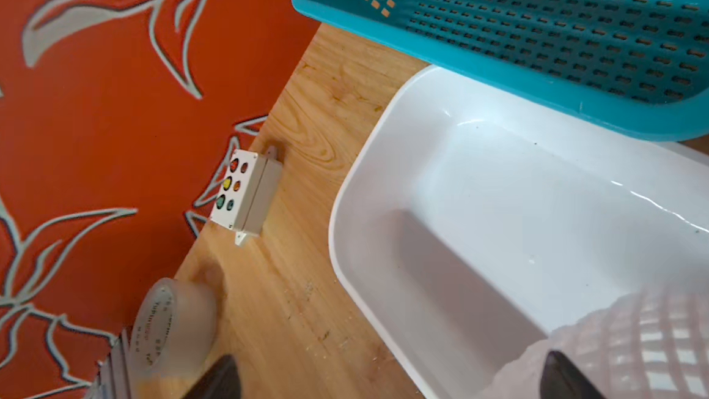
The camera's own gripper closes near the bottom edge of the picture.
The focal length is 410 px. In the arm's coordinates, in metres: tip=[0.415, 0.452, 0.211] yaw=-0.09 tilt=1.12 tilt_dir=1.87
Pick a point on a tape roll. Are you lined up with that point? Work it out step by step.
Tape roll: at (175, 327)
Spot straight below the gripper: (607, 389)
Error right in the image ≈ -0.396 m
Error up in the image ≈ 0.052 m
Image right, in the arm's axes = (cos(yaw), sin(yaw)) = (cos(-0.09), sin(-0.09)) = (0.996, -0.090)
Image up, in the arm's axes = (-sin(yaw), cos(yaw)) = (0.090, 0.996)
Move = error right * image right + error up * image up = -0.396 * (0.996, -0.090) + 0.052 * (0.090, 0.996) = (-0.390, 0.087) m
New position = tip + move = (0.415, 0.452) + (-0.390, 0.087) = (0.025, 0.539) m
Length of the move = sqrt((-0.390)^2 + 0.087^2) = 0.400 m
Lined up (within 0.02 m)? 0.400 >= 0.02, so no
